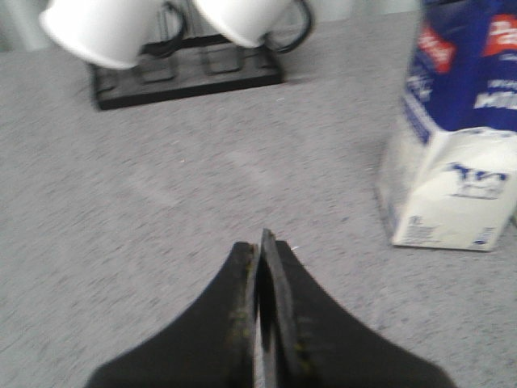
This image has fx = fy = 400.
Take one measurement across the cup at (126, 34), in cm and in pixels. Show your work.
Real size ≈ 12.9 cm
Opposite edges: (48, 34), (182, 34)
Apparent size = 182 - 48 = 134 px
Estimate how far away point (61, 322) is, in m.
0.265
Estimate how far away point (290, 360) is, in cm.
5.7
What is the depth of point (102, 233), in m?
0.318
